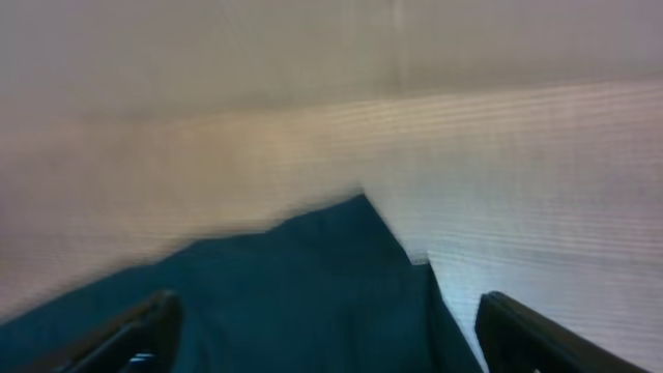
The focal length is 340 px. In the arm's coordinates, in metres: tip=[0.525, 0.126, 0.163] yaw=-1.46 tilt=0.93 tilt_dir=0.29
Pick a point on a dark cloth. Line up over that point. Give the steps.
Dark cloth: pixel (309, 299)
Spot straight below the gripper: (383, 341)
Error right in the picture: about -0.058 m
Error up in the picture: about 0.031 m
Picture right, in the arm's axes = (cos(yaw), sin(yaw)) = (cos(-1.46), sin(-1.46)) = (0.111, -0.994)
Picture up, in the arm's axes = (-sin(yaw), cos(yaw)) = (0.994, 0.111)
Move = error right * picture right + error up * picture up = -0.058 * (0.111, -0.994) + 0.031 * (0.994, 0.111) = (0.024, 0.061) m
Goal = tip + move = (0.525, 0.126) + (0.024, 0.061) = (0.549, 0.187) m
Distance to move = sqrt(0.024^2 + 0.061^2) = 0.066 m
Lined up already (within 0.02 m)? 0.066 >= 0.02, so no
